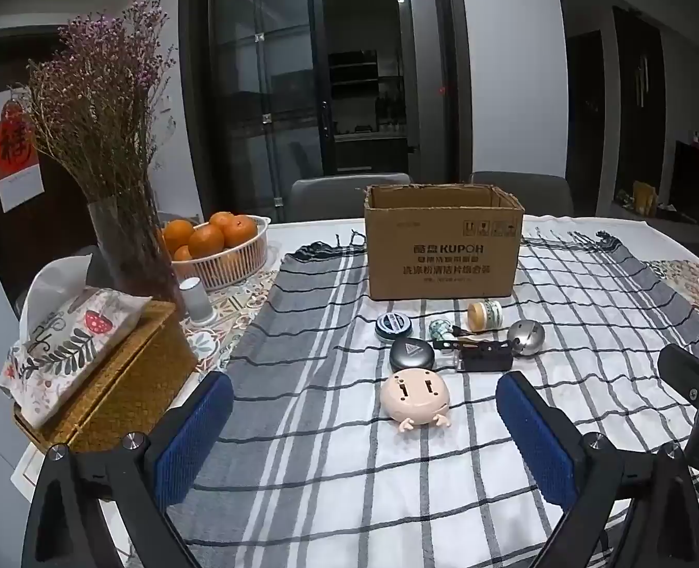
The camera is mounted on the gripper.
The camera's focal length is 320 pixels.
1. Give me the depth of the woven holder located at (103,366). [feet] Digits only.
0.9
2. I'm wondering how far the spot at pixel (171,235) is from the spot at pixel (330,103). [feet] Digits only.
4.1
3. I want to know how far the spot at pixel (382,86) is from the camera. [feet] Digits only.
10.4
4. Let me check the distance from the spot at pixel (266,144) to the woven holder located at (103,366). [feet] Digits only.
5.4
5. Is the spot at pixel (368,40) further back in the scene than the spot at pixel (202,446)? Reply YES or NO.
YES
6. Depth of the spot at pixel (330,103) from the viewer? [feet] Digits only.
4.9
7. Checking: how far is the spot at pixel (266,144) from my camera right now? [feet] Digits only.
5.4
8. How far away does the spot at pixel (171,235) sit from the point where this was shot? [feet] Digits only.
2.0
